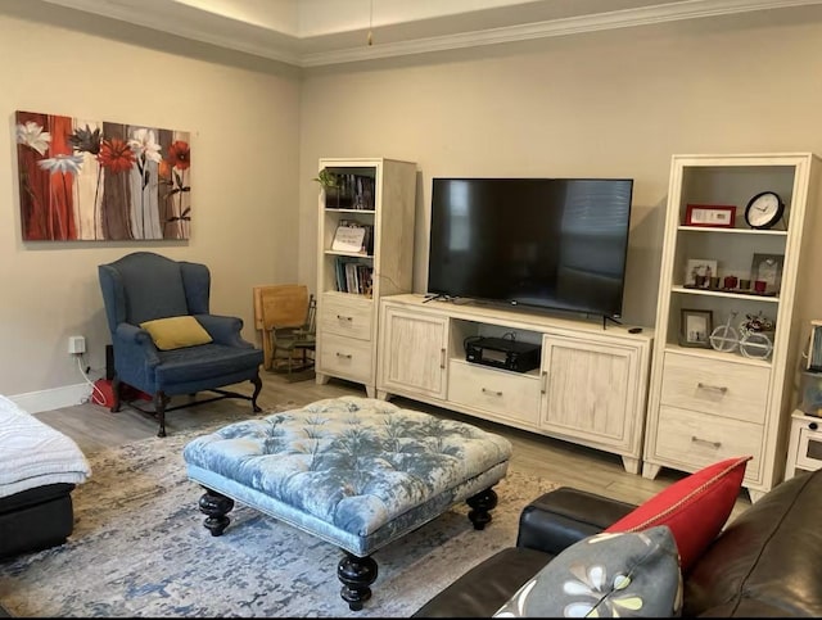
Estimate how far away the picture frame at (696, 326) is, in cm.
371.1
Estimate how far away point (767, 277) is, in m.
3.520
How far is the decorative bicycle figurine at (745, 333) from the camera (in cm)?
354.1
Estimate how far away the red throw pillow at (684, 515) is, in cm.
140.3
